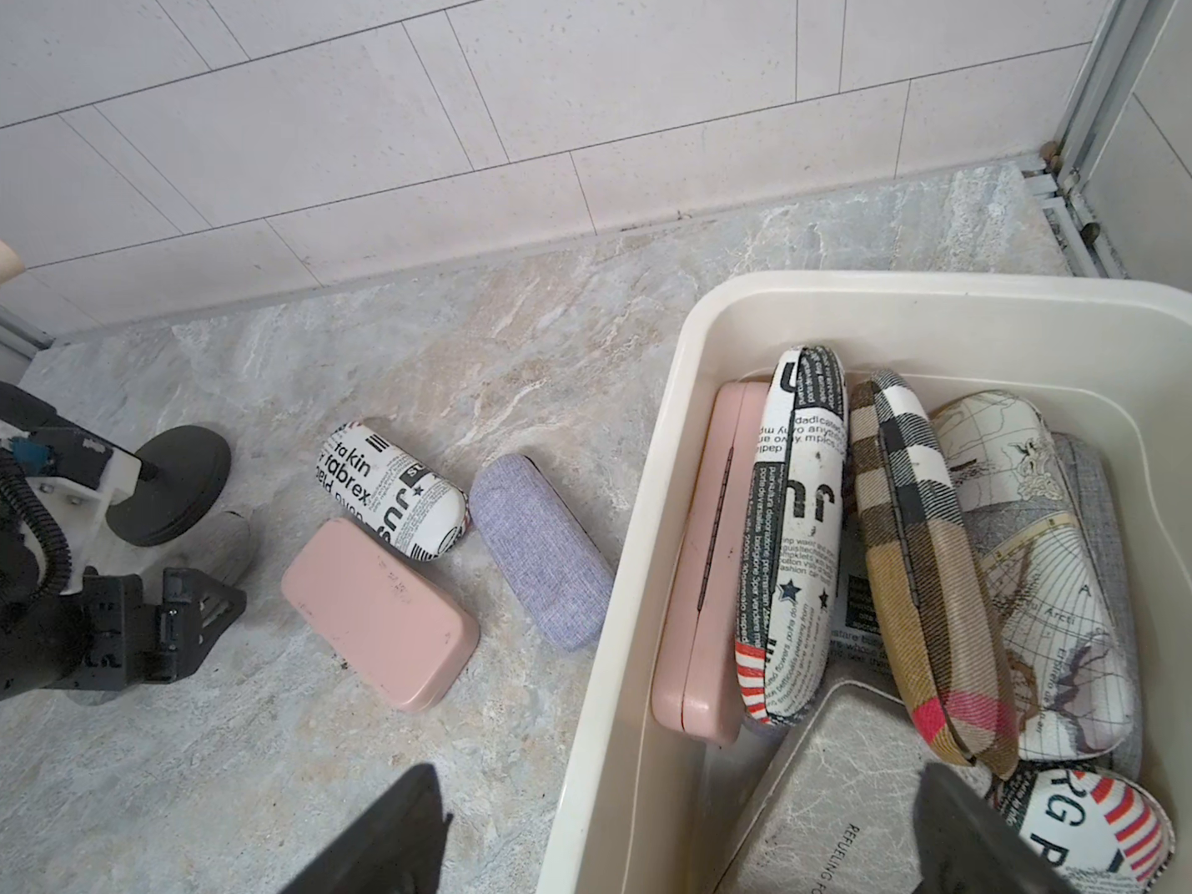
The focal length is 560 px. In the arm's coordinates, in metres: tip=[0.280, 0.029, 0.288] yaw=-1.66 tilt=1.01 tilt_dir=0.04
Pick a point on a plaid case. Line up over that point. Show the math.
Plaid case: pixel (937, 620)
Going straight down, the gripper lands at: (752, 816)
Gap right in the image ≈ 0.074 m
Gap up in the image ≈ 0.055 m
Image right, in the arm's axes = (cos(yaw), sin(yaw)) = (cos(-1.66), sin(-1.66)) = (-0.089, -0.996)
Image up, in the arm's axes = (-sin(yaw), cos(yaw)) = (0.996, -0.089)
Move = gap right × image right + gap up × image up = 0.074 × (-0.089, -0.996) + 0.055 × (0.996, -0.089) = (0.048, -0.079) m
Target = tip + move = (0.280, 0.029) + (0.048, -0.079) = (0.328, -0.050) m
Length of the move = √(0.048² + (-0.079)²) = 0.092 m
Lined up already (within 0.02 m)? 0.092 ≥ 0.02, so no
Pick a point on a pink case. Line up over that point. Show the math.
Pink case: pixel (391, 623)
Going straight down, the gripper lands at: (752, 816)
Gap right in the image ≈ -0.253 m
Gap up in the image ≈ 0.110 m
Image right, in the arm's axes = (cos(yaw), sin(yaw)) = (cos(-1.66), sin(-1.66)) = (-0.089, -0.996)
Image up, in the arm's axes = (-sin(yaw), cos(yaw)) = (0.996, -0.089)
Move = gap right × image right + gap up × image up = -0.253 × (-0.089, -0.996) + 0.110 × (0.996, -0.089) = (0.132, 0.242) m
Target = tip + move = (0.280, 0.029) + (0.132, 0.242) = (0.412, 0.271) m
Length of the move = √(0.132² + 0.242²) = 0.276 m
Lined up already (within 0.02 m)? 0.276 ≥ 0.02, so no
